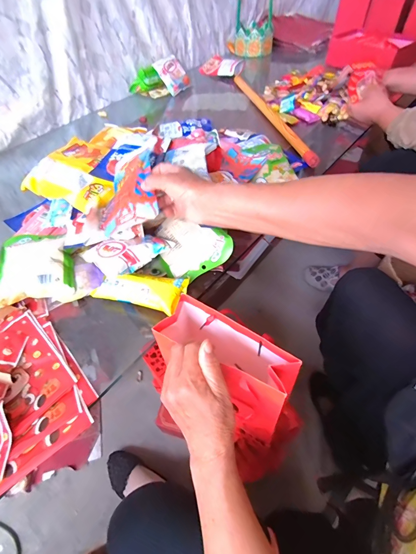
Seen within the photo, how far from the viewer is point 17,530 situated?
2.208 ft

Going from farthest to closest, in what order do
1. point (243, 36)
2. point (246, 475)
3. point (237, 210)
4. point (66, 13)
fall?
point (243, 36), point (66, 13), point (246, 475), point (237, 210)

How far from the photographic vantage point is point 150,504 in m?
0.37

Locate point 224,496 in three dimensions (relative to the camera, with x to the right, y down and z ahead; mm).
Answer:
(16, 214, 279)

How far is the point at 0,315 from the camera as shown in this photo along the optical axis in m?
0.46

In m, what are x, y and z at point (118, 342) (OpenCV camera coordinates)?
(-0.275, 0.202, 0.883)

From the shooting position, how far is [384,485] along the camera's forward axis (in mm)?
378

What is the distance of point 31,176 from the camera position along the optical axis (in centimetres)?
57.7

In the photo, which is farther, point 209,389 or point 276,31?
point 276,31

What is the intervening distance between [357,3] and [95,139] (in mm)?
1184

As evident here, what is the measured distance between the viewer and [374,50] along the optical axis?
3.541ft

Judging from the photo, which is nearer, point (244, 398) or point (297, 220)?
point (297, 220)

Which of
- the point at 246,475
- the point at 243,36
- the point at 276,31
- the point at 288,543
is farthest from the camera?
the point at 276,31

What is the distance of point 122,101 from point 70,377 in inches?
41.50

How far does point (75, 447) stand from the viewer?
2.526 ft

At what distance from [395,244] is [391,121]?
600 mm

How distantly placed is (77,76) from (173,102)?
0.33 metres

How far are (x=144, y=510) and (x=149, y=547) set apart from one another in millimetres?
41

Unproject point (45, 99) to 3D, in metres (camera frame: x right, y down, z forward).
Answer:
(-0.483, -0.527, 0.848)

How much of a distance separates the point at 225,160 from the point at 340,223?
0.42 metres

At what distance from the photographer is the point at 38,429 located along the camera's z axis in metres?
0.36

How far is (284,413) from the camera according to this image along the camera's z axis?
1.909 feet

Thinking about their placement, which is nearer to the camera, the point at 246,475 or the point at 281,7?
the point at 246,475
